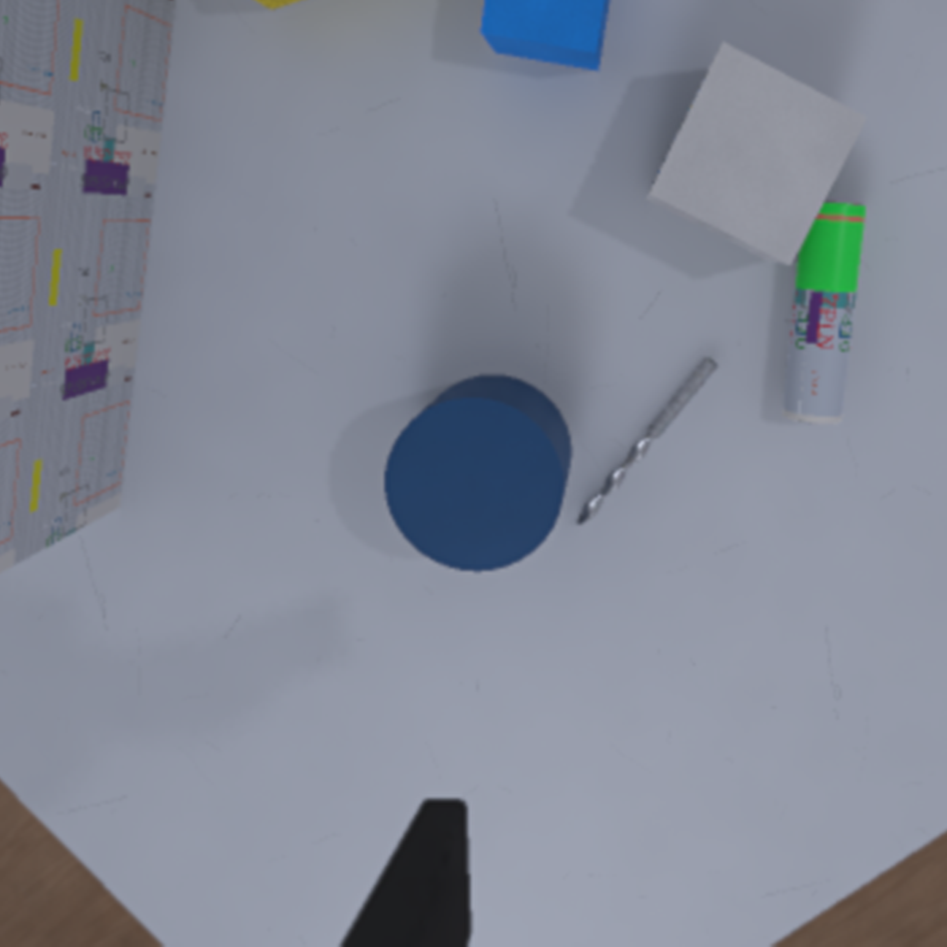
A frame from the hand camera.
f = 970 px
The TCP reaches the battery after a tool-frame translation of 4.1 centimetres right, 5.4 centimetres up and 19.1 centimetres forward.
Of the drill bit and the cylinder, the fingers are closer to the cylinder.
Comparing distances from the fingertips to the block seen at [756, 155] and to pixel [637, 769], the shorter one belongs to the block seen at [756, 155].
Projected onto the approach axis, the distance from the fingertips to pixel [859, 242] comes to 19.3 centimetres.
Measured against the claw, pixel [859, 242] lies right.
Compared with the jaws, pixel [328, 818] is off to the left.
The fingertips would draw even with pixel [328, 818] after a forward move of 21.4 centimetres.
